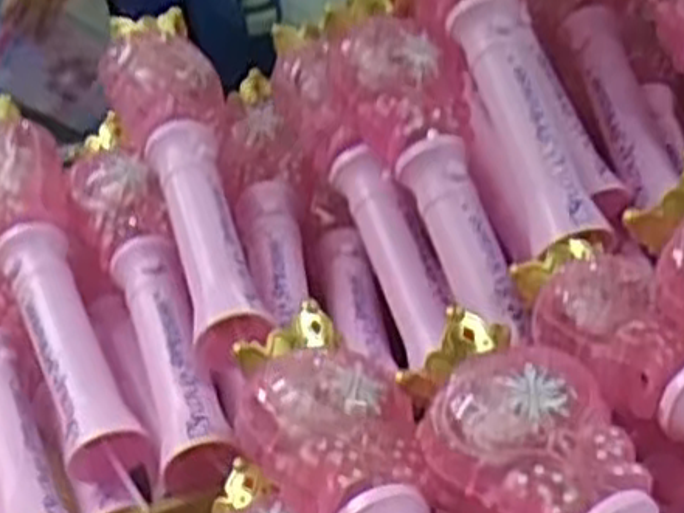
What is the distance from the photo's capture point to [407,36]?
70.0cm

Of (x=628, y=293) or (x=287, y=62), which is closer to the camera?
(x=628, y=293)

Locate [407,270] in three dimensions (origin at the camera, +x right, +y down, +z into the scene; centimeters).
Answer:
(4.2, 0.9, 70.0)

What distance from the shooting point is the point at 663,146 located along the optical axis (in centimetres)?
76.7

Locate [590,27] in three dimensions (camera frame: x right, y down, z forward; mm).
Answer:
(184, -170, 792)

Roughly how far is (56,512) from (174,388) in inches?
3.80

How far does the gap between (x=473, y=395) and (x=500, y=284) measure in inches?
5.44

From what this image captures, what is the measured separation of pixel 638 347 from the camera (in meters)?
0.55

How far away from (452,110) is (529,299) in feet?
0.47

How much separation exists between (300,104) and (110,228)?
0.16 metres

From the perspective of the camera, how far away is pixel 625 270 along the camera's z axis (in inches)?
22.95

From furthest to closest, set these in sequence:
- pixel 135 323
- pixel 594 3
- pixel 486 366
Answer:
1. pixel 594 3
2. pixel 135 323
3. pixel 486 366

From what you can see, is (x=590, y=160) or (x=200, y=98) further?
(x=200, y=98)

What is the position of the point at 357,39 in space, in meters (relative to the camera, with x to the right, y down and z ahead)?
(0.010, -0.143, 0.710)

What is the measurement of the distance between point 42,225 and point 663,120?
44.5 cm

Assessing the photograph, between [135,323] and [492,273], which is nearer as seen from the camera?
[492,273]

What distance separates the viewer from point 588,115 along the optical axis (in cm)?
76.0

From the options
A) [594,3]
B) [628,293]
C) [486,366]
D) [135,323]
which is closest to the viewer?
[486,366]

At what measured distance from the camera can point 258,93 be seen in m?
0.82

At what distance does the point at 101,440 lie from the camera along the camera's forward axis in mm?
637

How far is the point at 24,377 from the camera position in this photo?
0.72 m

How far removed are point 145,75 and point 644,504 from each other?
453 mm

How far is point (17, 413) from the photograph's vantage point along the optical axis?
0.67 metres
